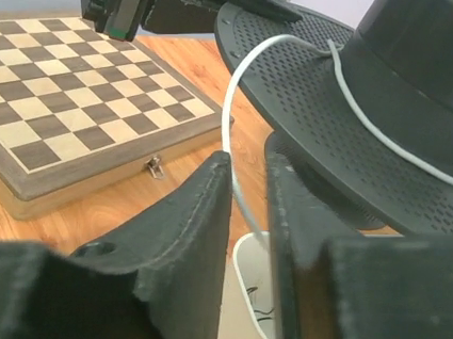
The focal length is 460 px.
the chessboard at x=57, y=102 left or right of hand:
left
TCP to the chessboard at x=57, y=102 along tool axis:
218 millimeters
